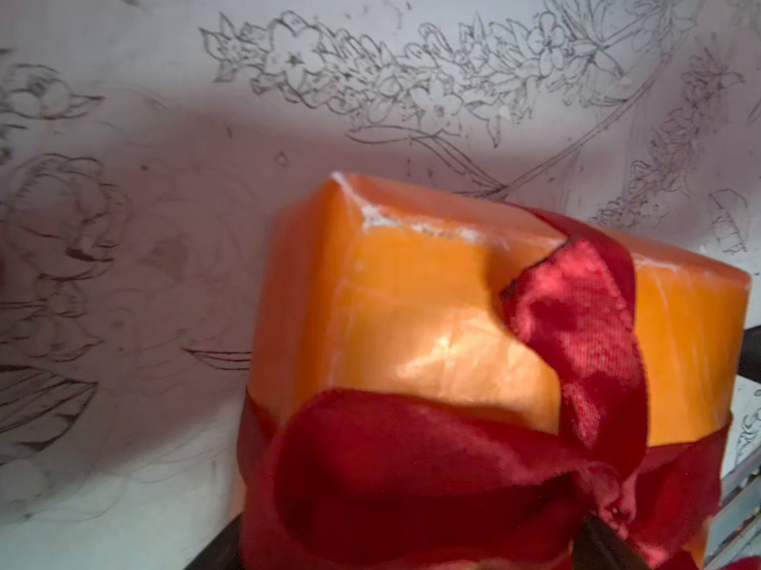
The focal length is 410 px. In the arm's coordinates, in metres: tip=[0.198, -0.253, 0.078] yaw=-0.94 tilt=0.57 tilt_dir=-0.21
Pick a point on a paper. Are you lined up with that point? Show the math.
Paper: pixel (144, 89)
Going straight down, the gripper lands at: (422, 538)
Gap right in the image ≈ -0.057 m
Gap up in the image ≈ 0.107 m
Image right, in the arm's axes = (cos(yaw), sin(yaw)) = (cos(-0.94), sin(-0.94)) = (0.590, -0.808)
Image up, in the arm's axes = (-sin(yaw), cos(yaw)) = (0.808, 0.590)
Move = gap right × image right + gap up × image up = -0.057 × (0.590, -0.808) + 0.107 × (0.808, 0.590) = (0.053, 0.109) m
Target = tip + move = (0.198, -0.253) + (0.053, 0.109) = (0.251, -0.144) m
Distance to move = √(0.053² + 0.109²) = 0.121 m
Lined up (within 0.02 m)? 0.121 ≥ 0.02, so no
